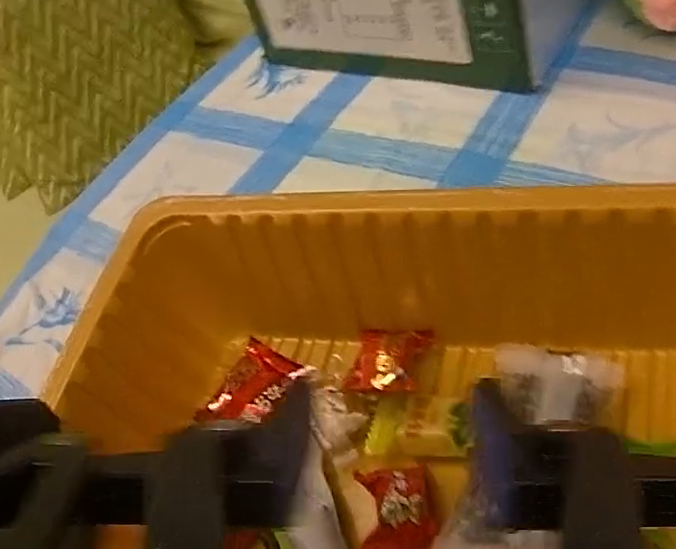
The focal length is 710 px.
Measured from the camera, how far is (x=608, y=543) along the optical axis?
0.218 feet

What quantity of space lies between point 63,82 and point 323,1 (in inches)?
29.51

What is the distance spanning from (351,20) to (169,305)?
21.5 centimetres

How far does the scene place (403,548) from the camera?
0.764 ft

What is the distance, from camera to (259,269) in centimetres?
30.3

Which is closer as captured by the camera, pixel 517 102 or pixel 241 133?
pixel 517 102

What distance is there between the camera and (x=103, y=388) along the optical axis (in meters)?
0.274

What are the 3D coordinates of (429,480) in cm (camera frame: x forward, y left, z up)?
(24.7, -3.2, -7.4)

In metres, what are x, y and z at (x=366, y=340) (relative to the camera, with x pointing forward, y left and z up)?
(0.293, -0.012, -0.027)

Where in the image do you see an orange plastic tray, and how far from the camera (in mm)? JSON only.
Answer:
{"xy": [471, 251], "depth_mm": 258}

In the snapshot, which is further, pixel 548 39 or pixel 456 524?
pixel 548 39

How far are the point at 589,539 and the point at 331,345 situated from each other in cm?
24.6

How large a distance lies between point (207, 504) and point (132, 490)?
0.016 m

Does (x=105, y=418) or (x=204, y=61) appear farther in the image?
(x=204, y=61)

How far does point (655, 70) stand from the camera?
1.212 ft

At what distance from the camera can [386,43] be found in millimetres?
416

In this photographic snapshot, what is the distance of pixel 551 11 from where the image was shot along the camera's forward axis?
1.230 ft

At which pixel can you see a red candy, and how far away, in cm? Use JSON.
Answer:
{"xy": [399, 510], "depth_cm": 23.5}

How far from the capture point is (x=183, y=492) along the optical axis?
0.080 metres
